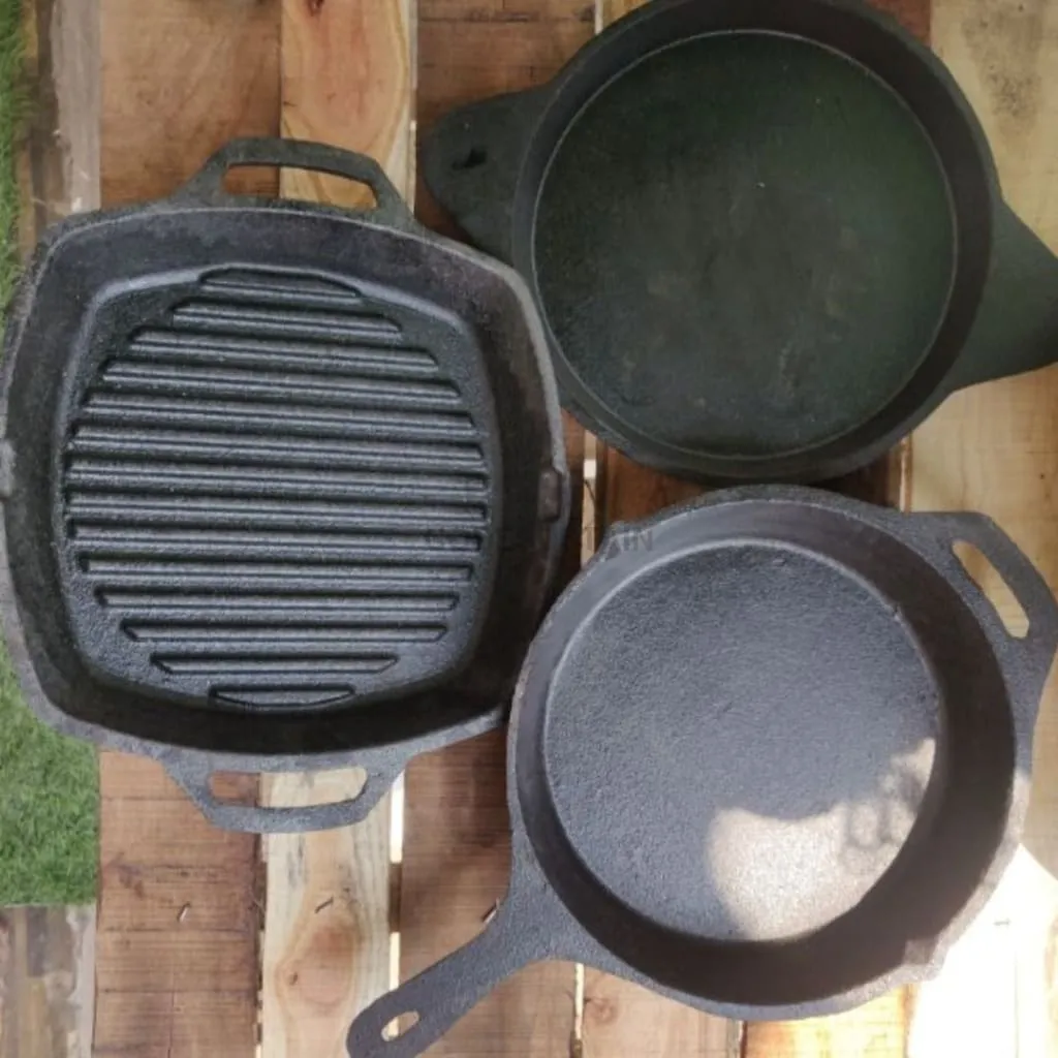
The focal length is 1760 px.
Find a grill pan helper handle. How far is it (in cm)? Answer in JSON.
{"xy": [297, 161], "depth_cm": 78.7}
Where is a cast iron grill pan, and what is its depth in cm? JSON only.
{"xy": [278, 493], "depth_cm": 84.1}
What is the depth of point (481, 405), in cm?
85.9
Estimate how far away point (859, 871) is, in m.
0.863
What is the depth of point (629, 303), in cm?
87.1
